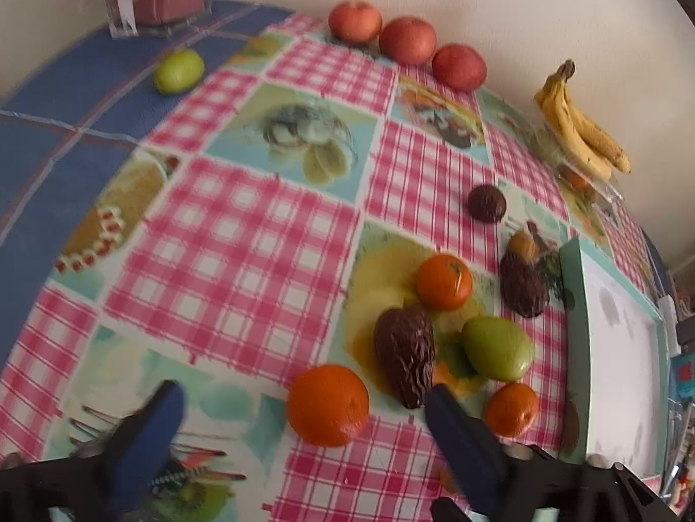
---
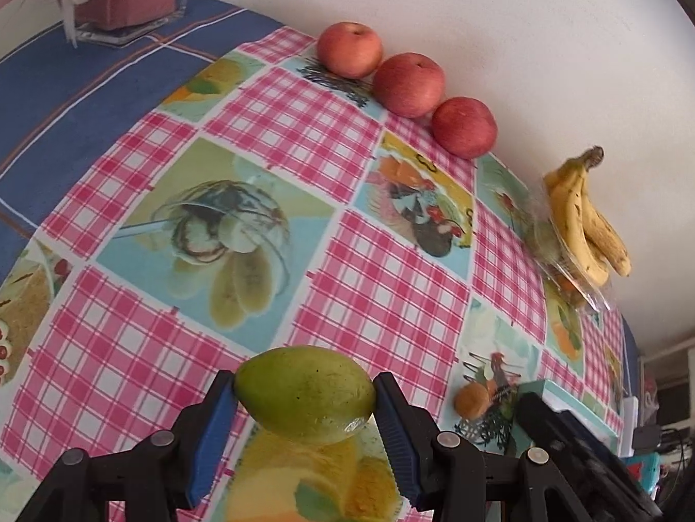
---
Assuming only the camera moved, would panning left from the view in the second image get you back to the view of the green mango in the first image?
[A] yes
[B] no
A
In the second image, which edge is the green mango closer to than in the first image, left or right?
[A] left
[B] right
A
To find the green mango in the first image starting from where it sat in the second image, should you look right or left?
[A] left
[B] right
B
